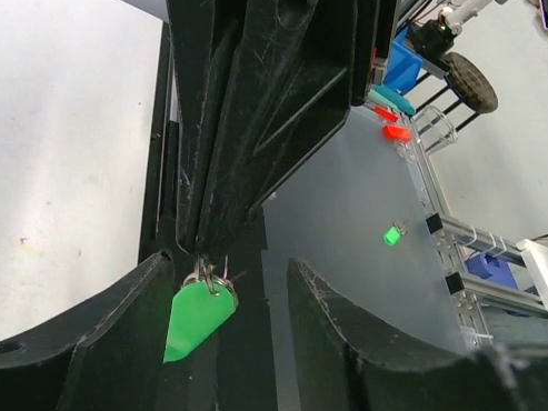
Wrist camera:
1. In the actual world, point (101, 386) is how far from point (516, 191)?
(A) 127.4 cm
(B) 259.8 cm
B
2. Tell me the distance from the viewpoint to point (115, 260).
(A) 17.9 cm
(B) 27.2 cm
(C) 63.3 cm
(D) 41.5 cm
D
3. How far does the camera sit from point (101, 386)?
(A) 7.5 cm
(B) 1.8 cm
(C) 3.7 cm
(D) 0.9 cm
A
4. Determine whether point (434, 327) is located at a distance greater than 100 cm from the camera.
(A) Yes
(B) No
B
